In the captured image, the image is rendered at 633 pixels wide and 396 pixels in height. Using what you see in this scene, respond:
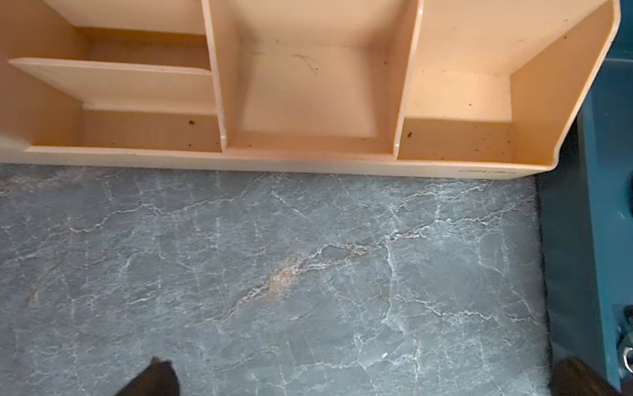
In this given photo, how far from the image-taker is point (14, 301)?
0.738 feet

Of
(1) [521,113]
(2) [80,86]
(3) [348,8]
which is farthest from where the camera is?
(1) [521,113]

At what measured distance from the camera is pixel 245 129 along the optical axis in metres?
0.20

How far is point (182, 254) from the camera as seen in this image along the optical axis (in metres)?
0.23

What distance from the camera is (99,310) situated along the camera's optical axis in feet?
0.74

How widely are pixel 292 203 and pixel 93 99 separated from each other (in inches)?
4.40

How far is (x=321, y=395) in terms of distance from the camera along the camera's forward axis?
22.2 cm

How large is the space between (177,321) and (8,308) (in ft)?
0.27

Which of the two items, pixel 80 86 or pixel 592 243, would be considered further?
pixel 80 86

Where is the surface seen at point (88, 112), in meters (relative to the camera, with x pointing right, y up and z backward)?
(-0.116, 0.043, -0.215)

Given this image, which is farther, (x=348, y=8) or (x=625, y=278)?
(x=625, y=278)

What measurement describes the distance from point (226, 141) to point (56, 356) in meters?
0.14

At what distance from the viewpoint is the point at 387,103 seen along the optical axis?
193 mm

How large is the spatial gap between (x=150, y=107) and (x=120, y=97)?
0.01m

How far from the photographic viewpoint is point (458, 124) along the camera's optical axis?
223 millimetres

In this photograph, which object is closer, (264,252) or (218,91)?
(218,91)

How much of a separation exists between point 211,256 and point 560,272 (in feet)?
0.62

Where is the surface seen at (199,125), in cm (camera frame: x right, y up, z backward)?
(-6.0, 3.7, -21.4)

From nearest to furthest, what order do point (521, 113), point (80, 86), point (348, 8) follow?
point (348, 8), point (80, 86), point (521, 113)

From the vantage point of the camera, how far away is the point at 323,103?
19.8cm

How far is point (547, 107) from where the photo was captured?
0.615ft

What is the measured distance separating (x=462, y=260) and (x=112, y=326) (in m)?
0.19

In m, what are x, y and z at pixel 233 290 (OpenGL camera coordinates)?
(-0.043, -0.045, -0.225)
